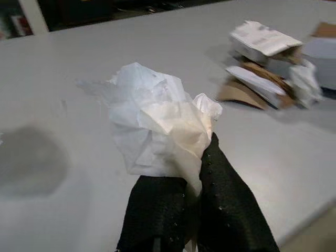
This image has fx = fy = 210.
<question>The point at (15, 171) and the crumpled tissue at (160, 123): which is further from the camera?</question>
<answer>The point at (15, 171).</answer>
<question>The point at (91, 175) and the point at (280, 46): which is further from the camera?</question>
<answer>The point at (280, 46).</answer>
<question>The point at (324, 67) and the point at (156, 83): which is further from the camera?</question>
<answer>The point at (324, 67).</answer>
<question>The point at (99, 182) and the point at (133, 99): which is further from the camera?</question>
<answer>The point at (99, 182).</answer>
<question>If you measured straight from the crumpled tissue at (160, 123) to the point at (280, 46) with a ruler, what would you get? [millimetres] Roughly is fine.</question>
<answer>322 mm.</answer>
